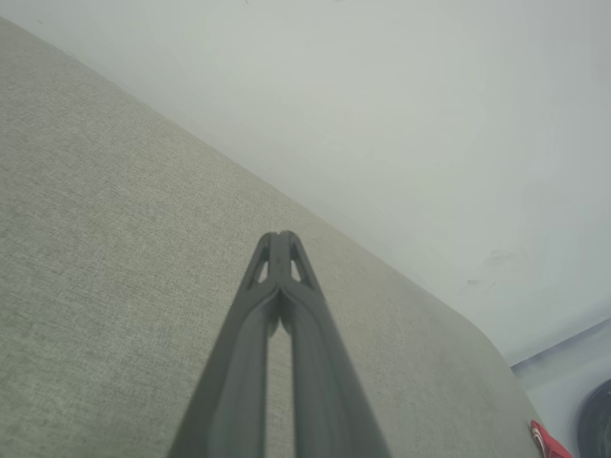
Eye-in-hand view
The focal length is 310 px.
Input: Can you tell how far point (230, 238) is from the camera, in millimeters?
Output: Measured from the camera, point (230, 238) is 292 mm away.
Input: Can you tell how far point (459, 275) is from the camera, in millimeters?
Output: Measured from the camera, point (459, 275) is 867 mm away.
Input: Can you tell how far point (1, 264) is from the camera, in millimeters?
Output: Measured from the camera, point (1, 264) is 157 mm away.
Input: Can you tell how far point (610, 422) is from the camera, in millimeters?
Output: Measured from the camera, point (610, 422) is 870 mm away.
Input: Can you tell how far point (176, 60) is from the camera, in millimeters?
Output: Measured from the camera, point (176, 60) is 527 mm away.
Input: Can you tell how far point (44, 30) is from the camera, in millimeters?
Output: Measured from the camera, point (44, 30) is 490 mm away.
